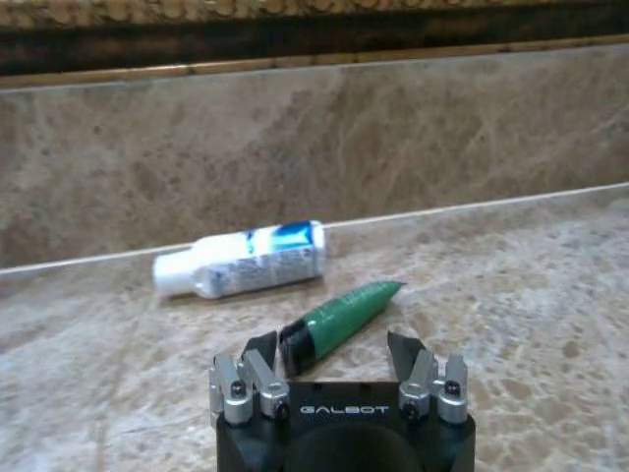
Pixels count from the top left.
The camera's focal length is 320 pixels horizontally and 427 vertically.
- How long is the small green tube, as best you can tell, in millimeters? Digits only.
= 95
